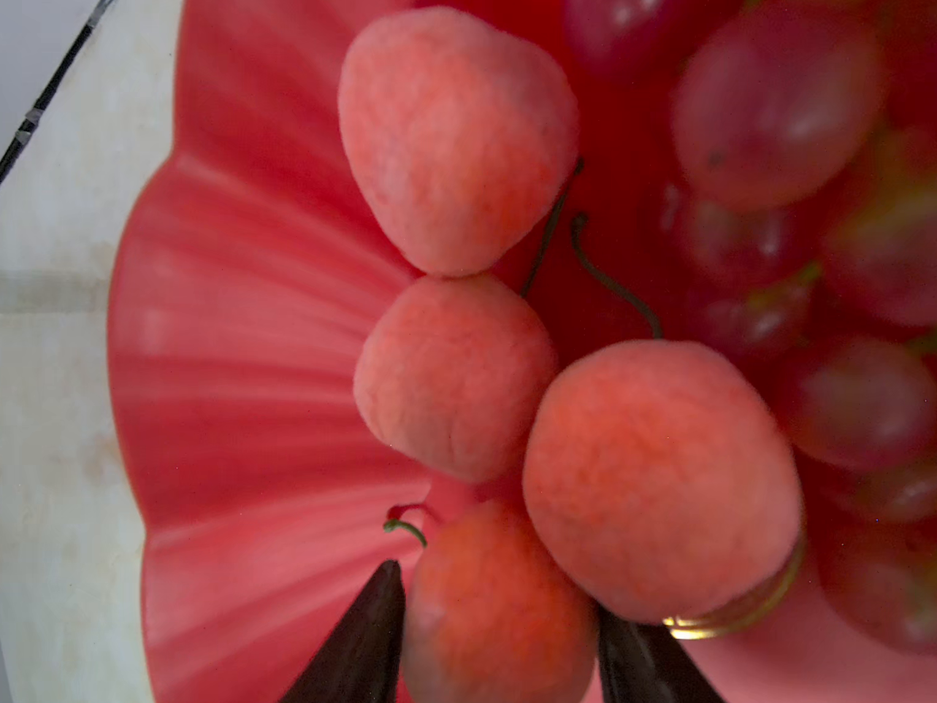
**Question:** Relative to the red flower-shaped fruit bowl @ 261,271, is the peach @ 457,105 on the left or the right in the image?
A) right B) left
**Answer:** A

**Question:** Which vertical direction in image space decreases the gripper's distance from the peach @ 457,105?
A) down B) up
**Answer:** B

**Question:** From the camera's viewpoint, does the red flower-shaped fruit bowl @ 261,271 sit closer or farther than the peach @ 457,105?
A) closer B) farther
**Answer:** B

**Question:** To bring the red flower-shaped fruit bowl @ 261,271 over to the peach @ 457,105, does the robot need to move it down or up in the image?
A) down B) up
**Answer:** B

